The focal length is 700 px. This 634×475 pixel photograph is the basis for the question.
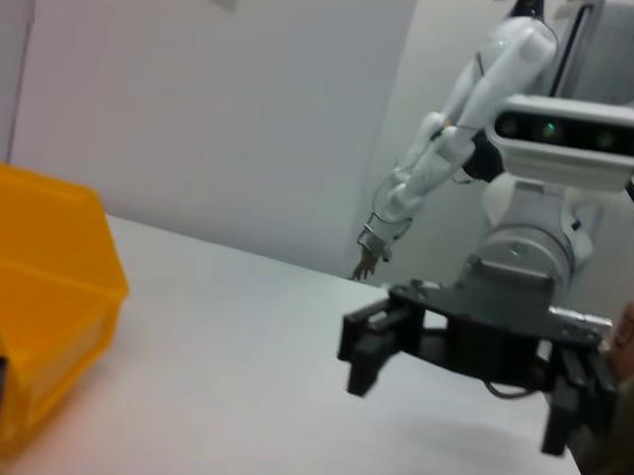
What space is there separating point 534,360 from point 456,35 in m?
2.347

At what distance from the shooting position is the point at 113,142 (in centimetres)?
80.1

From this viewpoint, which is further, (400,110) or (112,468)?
(400,110)

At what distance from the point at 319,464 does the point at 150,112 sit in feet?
1.597

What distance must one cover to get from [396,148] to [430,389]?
2.126 meters

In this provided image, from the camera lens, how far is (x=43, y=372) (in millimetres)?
364

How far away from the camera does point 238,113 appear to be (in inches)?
31.03

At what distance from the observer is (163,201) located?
81.8 centimetres

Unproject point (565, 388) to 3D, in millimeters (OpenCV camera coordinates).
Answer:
(119, 72, 340)

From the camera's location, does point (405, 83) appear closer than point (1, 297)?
No

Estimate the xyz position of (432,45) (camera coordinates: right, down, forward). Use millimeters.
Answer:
(420, -702, 2557)

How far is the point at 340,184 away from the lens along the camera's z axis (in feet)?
2.650

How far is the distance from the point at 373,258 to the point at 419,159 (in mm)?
364

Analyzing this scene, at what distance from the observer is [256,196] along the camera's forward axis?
81.3 cm

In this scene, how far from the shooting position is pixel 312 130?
79.1cm

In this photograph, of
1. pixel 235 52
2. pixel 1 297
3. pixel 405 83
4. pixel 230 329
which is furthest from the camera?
pixel 405 83

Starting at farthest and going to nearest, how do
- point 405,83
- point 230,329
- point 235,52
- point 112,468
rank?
point 405,83
point 235,52
point 230,329
point 112,468

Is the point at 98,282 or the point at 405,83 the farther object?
the point at 405,83

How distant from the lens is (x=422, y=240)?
2581 mm

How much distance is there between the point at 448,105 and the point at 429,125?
0.085 m

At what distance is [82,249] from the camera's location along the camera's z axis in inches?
17.86

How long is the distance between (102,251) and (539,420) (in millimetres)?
373

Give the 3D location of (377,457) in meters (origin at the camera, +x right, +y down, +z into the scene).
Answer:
(0.040, 0.145, 0.467)
